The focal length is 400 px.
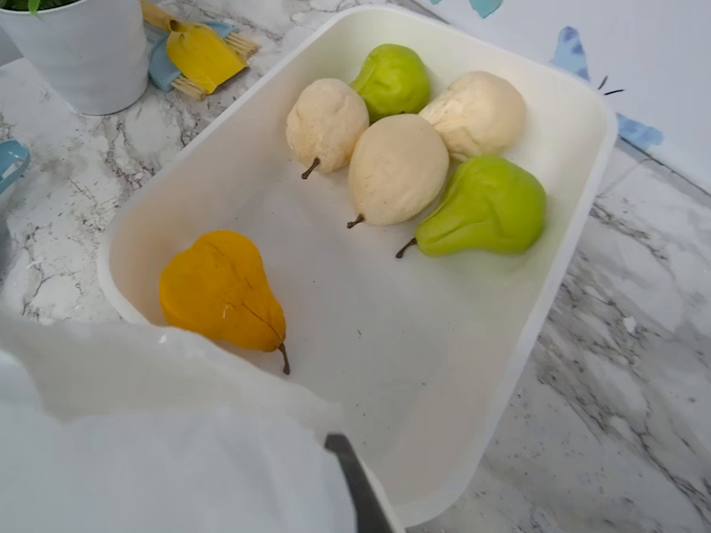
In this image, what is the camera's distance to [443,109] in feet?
1.090

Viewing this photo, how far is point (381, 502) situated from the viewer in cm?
7.7

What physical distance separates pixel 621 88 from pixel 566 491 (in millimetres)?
357

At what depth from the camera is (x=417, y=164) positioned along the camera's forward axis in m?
0.291

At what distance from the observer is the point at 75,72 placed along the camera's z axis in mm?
307

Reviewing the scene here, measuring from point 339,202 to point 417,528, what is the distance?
0.221 meters

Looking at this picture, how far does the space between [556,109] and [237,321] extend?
1.001 ft

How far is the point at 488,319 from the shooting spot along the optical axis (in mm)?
318

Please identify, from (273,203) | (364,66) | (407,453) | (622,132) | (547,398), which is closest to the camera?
(407,453)

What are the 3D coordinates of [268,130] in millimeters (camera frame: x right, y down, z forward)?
(-77, -112, 331)

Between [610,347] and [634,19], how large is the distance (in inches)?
11.05

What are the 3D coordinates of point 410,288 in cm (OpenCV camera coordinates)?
(3.9, 1.5, 31.7)

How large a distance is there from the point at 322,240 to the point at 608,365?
0.709 ft

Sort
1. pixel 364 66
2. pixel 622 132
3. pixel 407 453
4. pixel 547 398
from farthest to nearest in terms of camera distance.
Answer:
1. pixel 622 132
2. pixel 364 66
3. pixel 547 398
4. pixel 407 453

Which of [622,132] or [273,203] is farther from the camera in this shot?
[622,132]

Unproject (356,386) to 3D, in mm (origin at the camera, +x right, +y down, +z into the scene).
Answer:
(-2, 75, 279)

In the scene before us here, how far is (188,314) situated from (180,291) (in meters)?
0.014

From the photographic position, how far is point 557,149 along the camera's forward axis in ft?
1.211

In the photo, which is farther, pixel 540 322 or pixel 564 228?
pixel 564 228

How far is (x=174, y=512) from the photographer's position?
0.060m

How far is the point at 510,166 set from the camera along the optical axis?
0.304 m

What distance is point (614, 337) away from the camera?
329 mm

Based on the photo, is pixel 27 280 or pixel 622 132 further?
pixel 622 132
